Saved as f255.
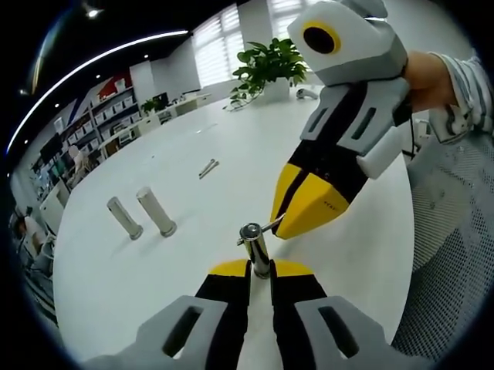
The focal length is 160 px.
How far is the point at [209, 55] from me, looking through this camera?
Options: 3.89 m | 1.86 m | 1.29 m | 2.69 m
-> 2.69 m
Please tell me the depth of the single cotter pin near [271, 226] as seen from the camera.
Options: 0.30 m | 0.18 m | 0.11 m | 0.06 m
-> 0.11 m
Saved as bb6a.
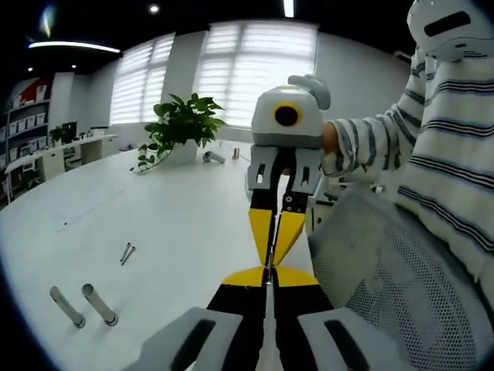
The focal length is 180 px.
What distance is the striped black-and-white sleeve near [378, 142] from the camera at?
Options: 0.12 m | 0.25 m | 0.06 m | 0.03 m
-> 0.25 m
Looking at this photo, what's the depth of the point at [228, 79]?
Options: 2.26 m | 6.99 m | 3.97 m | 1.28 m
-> 2.26 m
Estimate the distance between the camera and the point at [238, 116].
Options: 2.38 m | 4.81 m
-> 2.38 m
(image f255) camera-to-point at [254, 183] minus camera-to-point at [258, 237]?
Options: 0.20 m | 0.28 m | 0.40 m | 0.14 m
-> 0.14 m
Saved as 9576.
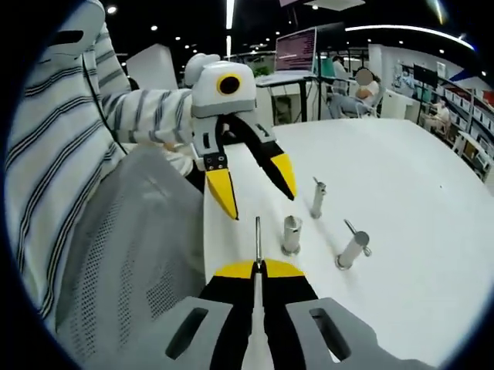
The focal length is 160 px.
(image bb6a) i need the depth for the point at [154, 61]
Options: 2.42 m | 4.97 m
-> 2.42 m
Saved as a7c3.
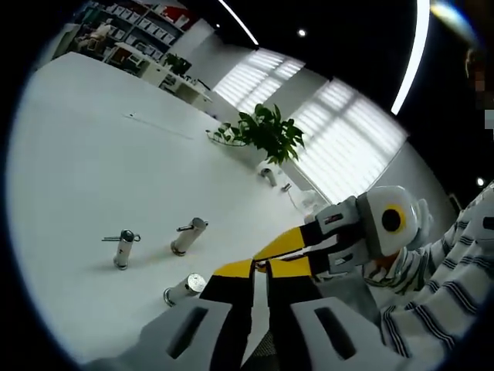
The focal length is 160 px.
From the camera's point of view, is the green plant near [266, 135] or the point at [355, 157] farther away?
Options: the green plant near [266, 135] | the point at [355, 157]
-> the point at [355, 157]
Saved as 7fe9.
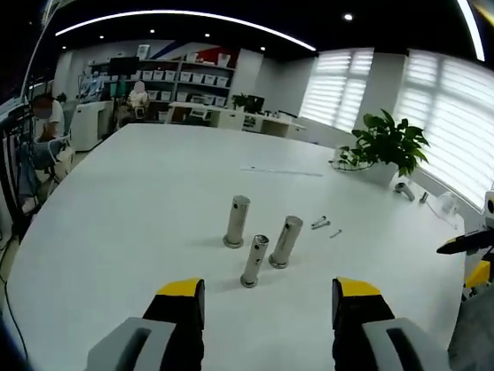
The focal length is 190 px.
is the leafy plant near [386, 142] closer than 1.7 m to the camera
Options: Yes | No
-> Yes
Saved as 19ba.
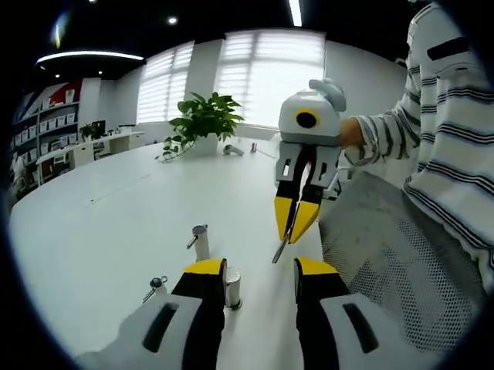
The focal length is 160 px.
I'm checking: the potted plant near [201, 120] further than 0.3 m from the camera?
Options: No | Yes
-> Yes
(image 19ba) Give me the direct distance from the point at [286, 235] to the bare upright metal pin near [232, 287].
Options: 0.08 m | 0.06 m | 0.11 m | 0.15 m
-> 0.08 m
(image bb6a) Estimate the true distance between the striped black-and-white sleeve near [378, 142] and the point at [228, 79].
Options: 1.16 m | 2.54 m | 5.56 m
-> 2.54 m
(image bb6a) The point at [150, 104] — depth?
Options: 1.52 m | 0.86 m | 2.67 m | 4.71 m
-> 2.67 m
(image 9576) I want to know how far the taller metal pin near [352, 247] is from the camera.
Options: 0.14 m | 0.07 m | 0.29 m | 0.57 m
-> 0.14 m
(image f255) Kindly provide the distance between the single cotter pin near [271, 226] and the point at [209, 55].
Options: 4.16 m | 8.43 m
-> 4.16 m
